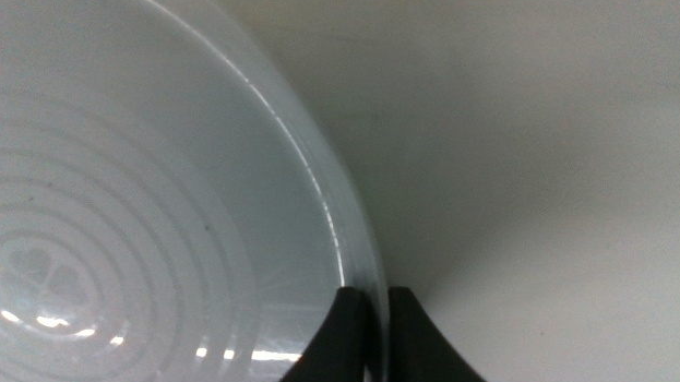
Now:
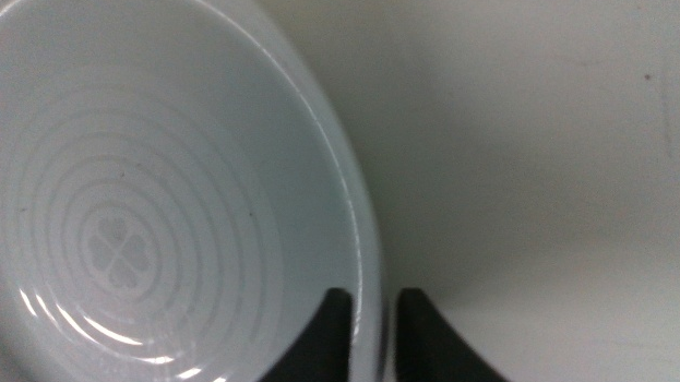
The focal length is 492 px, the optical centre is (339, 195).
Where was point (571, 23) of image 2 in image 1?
out of view
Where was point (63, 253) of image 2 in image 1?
out of view
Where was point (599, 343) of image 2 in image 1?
out of view
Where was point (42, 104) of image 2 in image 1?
out of view
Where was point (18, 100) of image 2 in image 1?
out of view
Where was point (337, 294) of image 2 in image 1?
on the gripper
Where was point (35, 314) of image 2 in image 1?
out of view
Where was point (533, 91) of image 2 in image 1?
out of view
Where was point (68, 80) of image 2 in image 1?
out of view
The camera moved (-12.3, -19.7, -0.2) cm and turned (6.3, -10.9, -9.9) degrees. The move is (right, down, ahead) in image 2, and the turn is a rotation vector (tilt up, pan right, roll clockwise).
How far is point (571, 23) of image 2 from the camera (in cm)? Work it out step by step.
Same point in image 1: out of view, so can't triangulate
Depth ≈ 10.3 cm
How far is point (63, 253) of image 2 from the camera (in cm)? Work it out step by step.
Same point in image 1: out of view, so can't triangulate
Depth ≈ 15.9 cm
